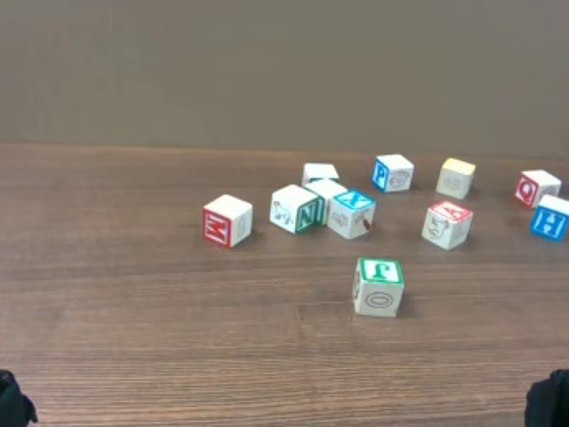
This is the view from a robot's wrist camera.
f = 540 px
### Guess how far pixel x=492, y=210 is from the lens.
0.546m

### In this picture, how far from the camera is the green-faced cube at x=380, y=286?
0.374m

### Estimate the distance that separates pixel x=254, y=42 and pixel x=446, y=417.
0.413m

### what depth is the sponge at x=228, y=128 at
can't see any sponge

